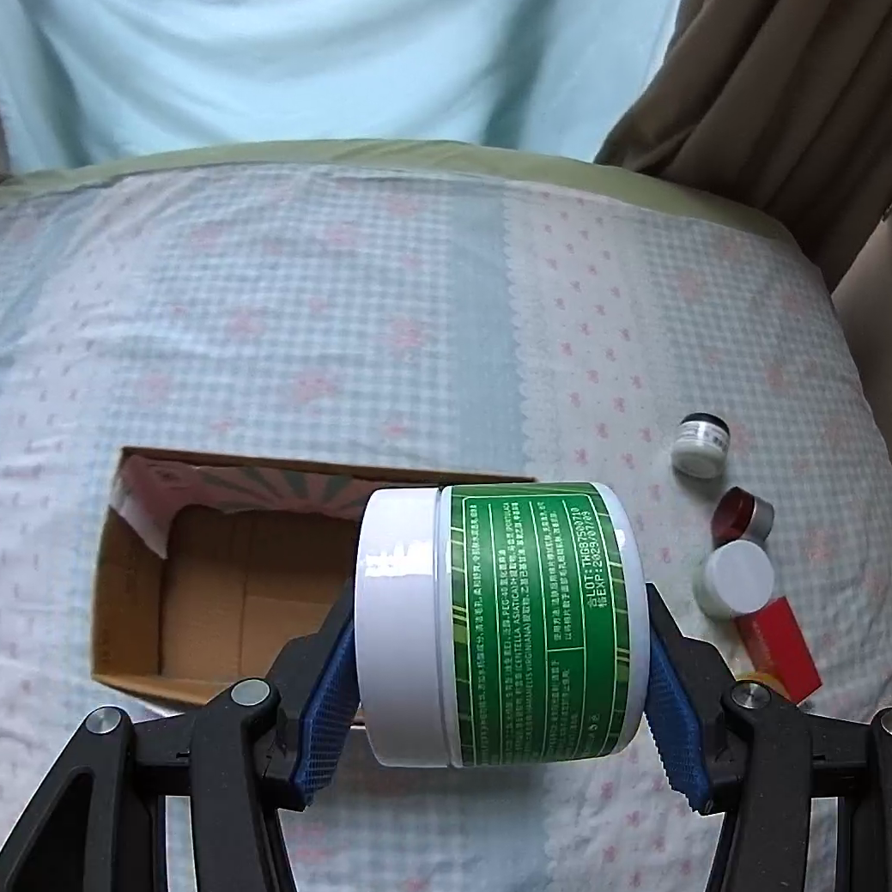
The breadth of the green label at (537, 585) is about 0.032 meters.
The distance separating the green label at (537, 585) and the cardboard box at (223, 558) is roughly 0.390 meters.
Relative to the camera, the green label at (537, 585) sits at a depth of 0.096 meters.
